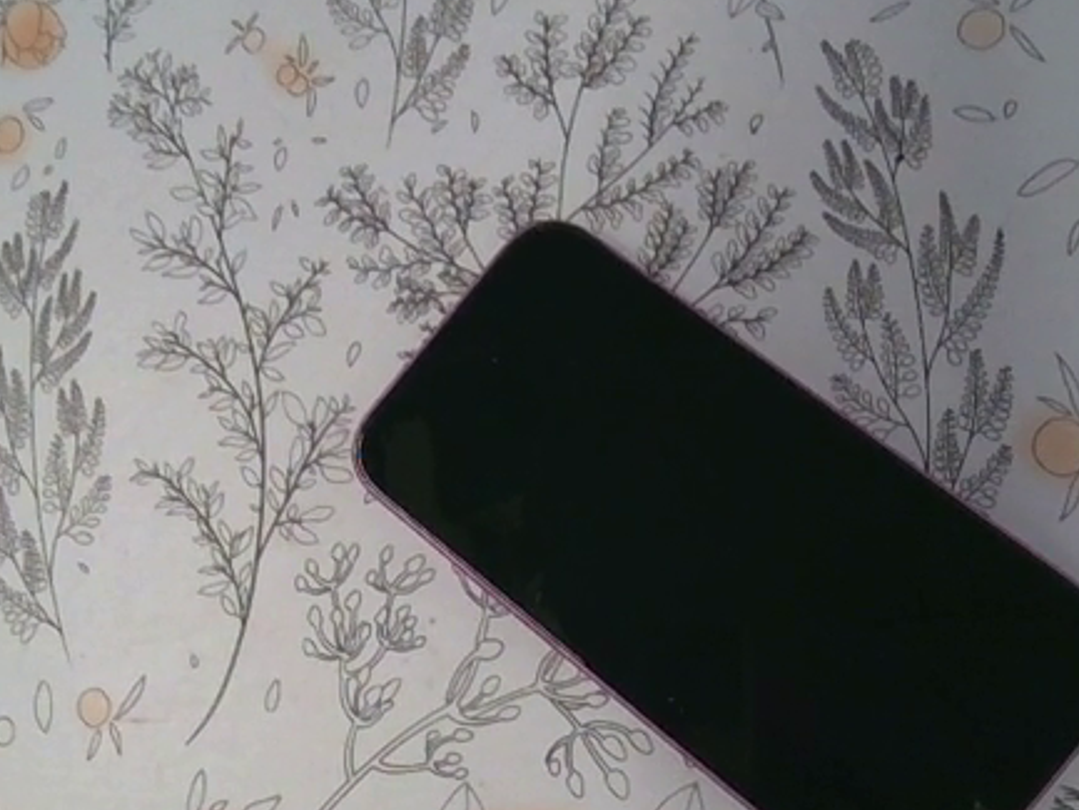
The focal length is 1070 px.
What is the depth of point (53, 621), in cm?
24.1
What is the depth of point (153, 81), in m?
0.252
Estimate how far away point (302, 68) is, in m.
0.245
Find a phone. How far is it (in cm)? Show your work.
Location: (848, 644)
Endpoints: (445, 321), (1038, 796)
Apparent span = sqrt((1038 - 445)^2 + (796 - 321)^2) = 760 px
Physical span: about 14.7 cm
Depth = focal length * physical span / apparent span = 1070 * 14.7 / 760 = 20.7 cm
